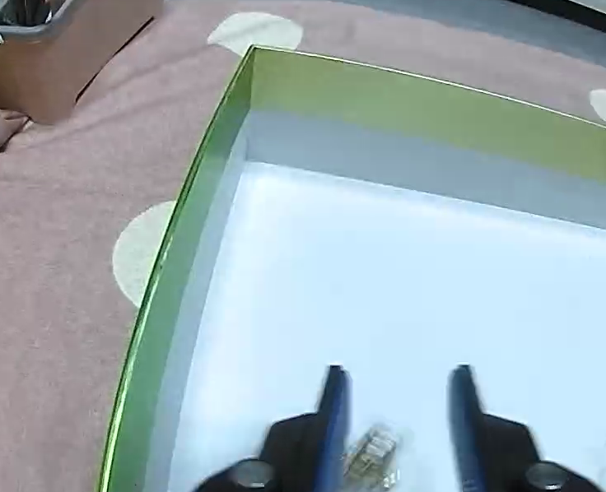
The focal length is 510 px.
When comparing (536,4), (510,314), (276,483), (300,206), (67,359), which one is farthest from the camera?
(536,4)

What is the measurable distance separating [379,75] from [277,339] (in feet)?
0.412

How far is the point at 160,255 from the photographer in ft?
0.469

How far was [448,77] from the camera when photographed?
0.358 metres

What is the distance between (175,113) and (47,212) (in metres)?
0.099

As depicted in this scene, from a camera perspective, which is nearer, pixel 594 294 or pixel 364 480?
pixel 364 480

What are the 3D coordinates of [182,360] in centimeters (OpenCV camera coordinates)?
(-4.6, 4.2, 18.1)

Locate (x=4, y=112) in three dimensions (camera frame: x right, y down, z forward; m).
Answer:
(-0.185, -0.079, 0.262)

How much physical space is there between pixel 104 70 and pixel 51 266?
16.1cm

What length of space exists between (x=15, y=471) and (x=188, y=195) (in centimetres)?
12.9

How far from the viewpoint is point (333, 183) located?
26.8 cm

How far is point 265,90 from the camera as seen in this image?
23.5 cm

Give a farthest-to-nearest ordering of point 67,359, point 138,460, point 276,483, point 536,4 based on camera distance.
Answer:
point 536,4 → point 67,359 → point 138,460 → point 276,483

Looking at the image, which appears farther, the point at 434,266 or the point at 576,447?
the point at 434,266

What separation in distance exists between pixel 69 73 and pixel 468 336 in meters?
0.269

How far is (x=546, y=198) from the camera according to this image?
26.2 centimetres

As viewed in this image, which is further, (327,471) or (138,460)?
(138,460)

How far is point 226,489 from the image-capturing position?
77mm

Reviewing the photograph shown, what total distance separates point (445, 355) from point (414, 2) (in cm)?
151.8

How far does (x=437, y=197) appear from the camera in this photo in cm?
27.2

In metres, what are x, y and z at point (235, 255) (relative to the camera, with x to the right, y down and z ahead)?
(-0.031, 0.004, 0.233)

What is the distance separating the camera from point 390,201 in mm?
265

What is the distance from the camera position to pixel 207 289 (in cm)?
21.9
